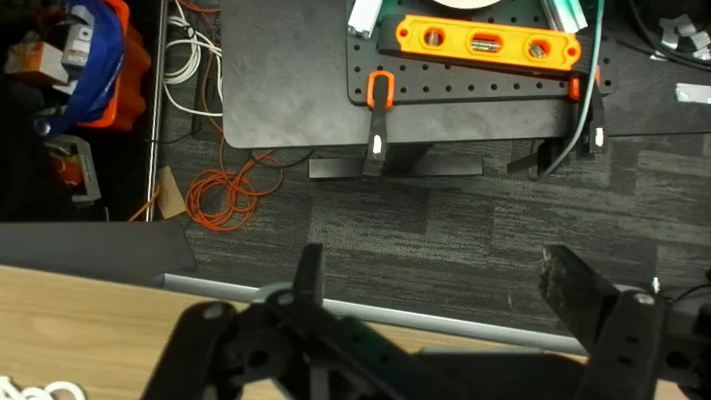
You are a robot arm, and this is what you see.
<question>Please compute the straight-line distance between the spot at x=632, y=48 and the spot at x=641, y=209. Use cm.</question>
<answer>129.5 cm</answer>
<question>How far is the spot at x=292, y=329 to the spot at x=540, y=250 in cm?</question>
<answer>157.9 cm</answer>
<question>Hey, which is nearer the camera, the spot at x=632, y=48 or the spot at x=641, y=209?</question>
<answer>the spot at x=632, y=48</answer>
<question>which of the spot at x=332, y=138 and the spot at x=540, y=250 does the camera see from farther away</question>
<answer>the spot at x=540, y=250</answer>
